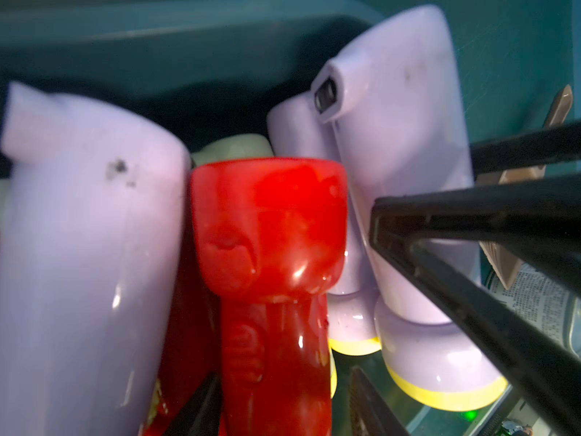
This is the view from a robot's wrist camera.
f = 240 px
Horizontally, the can at (540, 302) is offset from the gripper to the right.
Looking down the gripper's axis, the fingertips are behind the can at (540, 302) by 10.1 centimeters.
